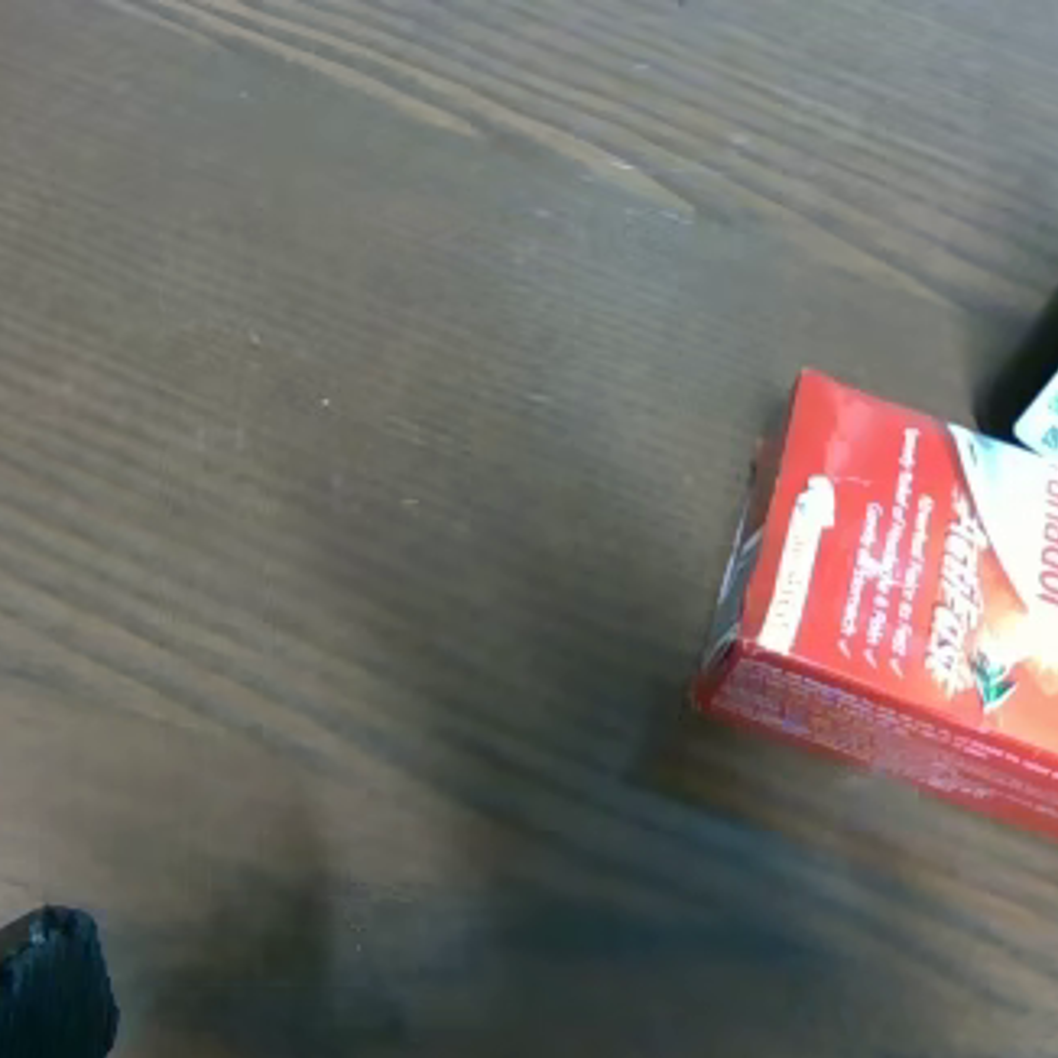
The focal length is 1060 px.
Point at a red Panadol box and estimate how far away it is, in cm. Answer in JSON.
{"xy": [939, 637], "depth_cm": 19.4}
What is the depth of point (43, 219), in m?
0.247
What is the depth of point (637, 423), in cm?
24.8
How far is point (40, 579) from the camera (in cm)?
20.2
